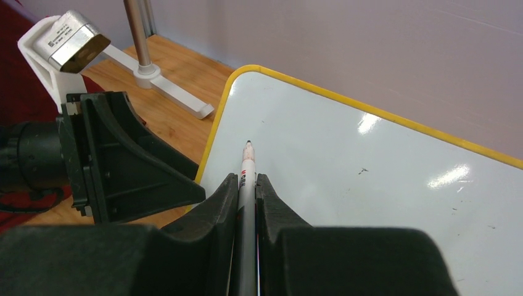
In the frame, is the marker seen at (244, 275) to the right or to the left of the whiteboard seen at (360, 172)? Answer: left
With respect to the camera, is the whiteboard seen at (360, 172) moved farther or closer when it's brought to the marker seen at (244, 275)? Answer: closer
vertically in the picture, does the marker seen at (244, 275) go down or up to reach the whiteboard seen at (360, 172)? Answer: up
